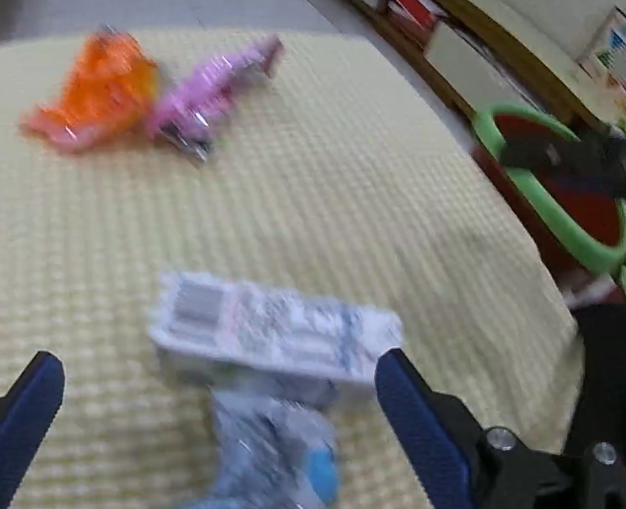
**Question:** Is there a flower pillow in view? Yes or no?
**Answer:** No.

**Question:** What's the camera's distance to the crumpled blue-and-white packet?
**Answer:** Roughly 14.8 cm.

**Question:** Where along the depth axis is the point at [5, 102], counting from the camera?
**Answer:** Roughly 25.6 cm.

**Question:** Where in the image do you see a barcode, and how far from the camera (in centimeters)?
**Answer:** [197, 311], 16.3 cm

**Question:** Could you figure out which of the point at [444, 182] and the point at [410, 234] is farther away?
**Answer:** The point at [444, 182].

